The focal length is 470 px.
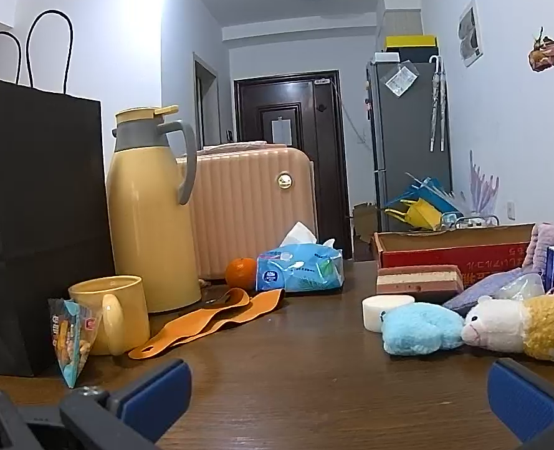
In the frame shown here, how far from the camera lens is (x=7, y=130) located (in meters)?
0.452

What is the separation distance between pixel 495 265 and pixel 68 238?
0.569 metres

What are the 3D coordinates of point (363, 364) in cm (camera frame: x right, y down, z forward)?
(7.9, 13.1, 41.8)

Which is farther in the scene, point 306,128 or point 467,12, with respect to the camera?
point 306,128

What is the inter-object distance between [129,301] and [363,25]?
4.846 m

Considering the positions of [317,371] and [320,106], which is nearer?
[317,371]

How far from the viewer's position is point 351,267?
0.897 meters

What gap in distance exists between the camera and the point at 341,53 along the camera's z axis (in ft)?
16.353

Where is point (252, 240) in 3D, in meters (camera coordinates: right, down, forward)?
(-0.045, 0.027, 0.841)

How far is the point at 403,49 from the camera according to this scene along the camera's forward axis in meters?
3.332

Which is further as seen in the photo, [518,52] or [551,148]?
[518,52]

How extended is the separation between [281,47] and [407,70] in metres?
2.217

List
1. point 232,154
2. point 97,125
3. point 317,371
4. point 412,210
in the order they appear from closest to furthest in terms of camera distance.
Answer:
point 317,371 < point 97,125 < point 232,154 < point 412,210

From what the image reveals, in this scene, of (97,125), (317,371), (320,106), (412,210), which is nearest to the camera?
(317,371)

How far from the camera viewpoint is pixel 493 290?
1.556 feet

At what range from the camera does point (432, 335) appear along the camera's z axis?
1.337 ft

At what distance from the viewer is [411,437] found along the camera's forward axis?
11.08 inches

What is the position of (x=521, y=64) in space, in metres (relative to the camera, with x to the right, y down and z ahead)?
(1.056, -0.730, 1.770)

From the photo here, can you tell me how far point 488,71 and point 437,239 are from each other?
6.091ft

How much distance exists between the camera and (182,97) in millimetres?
3513

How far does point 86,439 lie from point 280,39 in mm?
5398

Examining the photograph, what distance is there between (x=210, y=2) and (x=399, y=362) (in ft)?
14.444

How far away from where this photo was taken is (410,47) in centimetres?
331.8
